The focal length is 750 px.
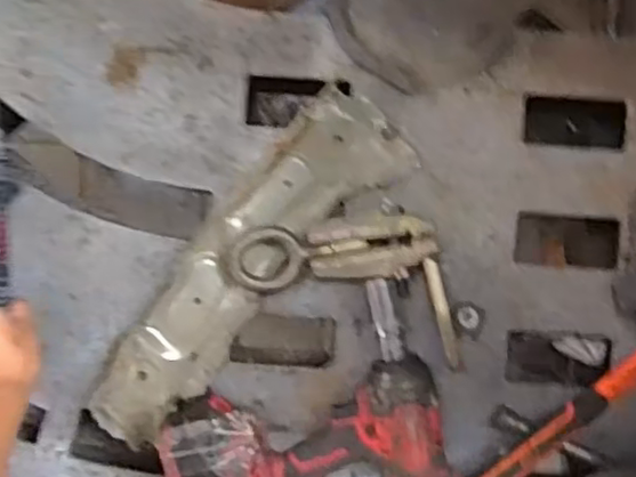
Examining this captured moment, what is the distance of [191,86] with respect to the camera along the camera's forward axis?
0.781m

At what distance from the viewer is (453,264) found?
78.1 cm

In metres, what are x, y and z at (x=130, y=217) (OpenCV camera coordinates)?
(-0.337, -0.038, 1.347)

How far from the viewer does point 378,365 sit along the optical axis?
28.47 inches

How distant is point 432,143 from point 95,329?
400mm

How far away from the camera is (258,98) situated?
2.580 feet

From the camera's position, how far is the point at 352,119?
76.5cm

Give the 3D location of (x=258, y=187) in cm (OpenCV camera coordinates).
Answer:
(-6.0, -5.1, 75.5)

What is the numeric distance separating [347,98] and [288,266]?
0.182 meters

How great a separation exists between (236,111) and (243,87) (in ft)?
0.085

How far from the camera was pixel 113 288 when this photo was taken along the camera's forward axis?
78.4cm

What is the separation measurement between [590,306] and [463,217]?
0.165m

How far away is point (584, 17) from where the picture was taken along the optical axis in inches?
31.28

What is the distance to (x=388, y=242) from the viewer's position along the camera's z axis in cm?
75.0

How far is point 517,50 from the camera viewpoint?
2.533 ft

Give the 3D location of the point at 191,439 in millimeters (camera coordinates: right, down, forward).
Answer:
(-117, 187, 693)

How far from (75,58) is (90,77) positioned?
0.023 meters
